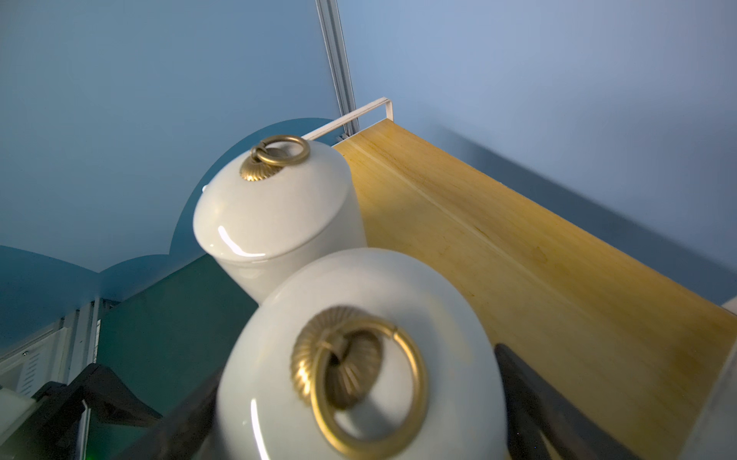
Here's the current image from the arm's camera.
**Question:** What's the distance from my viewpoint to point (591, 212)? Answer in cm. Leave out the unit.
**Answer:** 32.1

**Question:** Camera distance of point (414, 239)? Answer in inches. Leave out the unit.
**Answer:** 7.1

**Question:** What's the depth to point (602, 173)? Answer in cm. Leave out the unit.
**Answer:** 28.9

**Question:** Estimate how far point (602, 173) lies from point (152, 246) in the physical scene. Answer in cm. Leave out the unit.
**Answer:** 81.8

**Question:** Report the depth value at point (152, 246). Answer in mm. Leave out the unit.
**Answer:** 588

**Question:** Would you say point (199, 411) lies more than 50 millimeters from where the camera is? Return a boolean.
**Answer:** True

